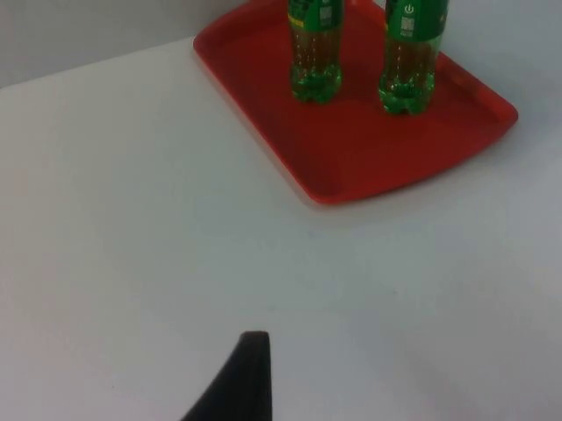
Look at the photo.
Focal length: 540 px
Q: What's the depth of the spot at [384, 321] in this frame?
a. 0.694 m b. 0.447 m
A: b
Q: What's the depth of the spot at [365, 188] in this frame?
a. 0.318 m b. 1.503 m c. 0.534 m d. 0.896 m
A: c
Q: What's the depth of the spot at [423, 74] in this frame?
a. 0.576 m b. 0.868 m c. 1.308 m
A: a
